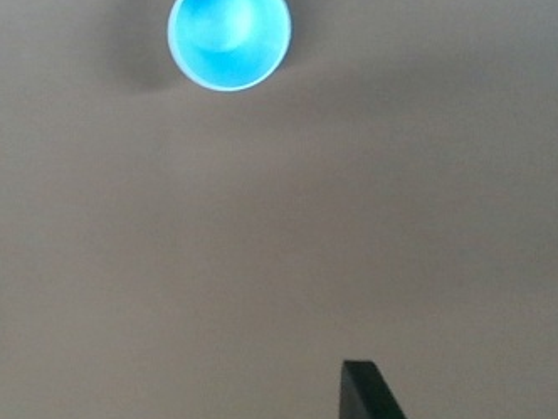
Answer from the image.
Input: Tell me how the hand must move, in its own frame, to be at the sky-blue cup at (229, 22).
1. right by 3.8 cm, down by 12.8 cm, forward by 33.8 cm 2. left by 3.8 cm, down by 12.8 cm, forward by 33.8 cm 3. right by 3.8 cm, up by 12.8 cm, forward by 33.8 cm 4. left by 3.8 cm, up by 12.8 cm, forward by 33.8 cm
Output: 3
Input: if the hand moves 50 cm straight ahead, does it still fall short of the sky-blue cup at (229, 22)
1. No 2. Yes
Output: 1
